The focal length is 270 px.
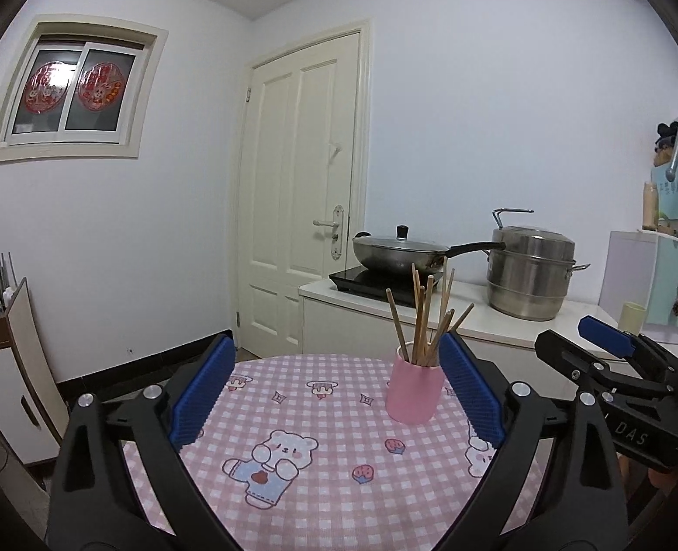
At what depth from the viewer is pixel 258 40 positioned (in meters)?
1.36

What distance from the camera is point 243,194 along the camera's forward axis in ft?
5.22

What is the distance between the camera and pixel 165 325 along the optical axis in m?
1.42

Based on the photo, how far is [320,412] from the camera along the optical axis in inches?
14.93

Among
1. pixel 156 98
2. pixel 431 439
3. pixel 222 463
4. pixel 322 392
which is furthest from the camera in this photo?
pixel 156 98

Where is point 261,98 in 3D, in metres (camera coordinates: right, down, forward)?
(-0.502, -1.127, 1.412)

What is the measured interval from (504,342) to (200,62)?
6.845 feet

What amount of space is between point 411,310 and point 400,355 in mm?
309

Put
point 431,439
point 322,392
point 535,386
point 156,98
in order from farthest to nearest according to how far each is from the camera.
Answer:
point 156,98 → point 535,386 → point 322,392 → point 431,439

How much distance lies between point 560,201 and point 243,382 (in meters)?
1.15

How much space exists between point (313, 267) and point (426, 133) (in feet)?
2.77

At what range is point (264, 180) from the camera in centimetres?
147.9

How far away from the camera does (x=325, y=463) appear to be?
0.28 metres

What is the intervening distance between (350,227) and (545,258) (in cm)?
85.4

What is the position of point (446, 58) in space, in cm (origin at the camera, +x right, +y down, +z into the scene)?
(48.4, -95.0, 83.7)

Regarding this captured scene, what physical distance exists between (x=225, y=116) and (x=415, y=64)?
125.1cm

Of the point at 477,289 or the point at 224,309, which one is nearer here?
the point at 477,289

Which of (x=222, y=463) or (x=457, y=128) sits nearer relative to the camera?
(x=222, y=463)

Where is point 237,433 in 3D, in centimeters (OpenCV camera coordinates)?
(-13.9, 22.2, 31.1)

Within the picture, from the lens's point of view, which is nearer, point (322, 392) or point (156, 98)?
point (322, 392)

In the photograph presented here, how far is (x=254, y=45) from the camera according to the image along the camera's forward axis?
138.1 centimetres

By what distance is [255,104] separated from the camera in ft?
4.72

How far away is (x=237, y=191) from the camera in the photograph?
1617 mm
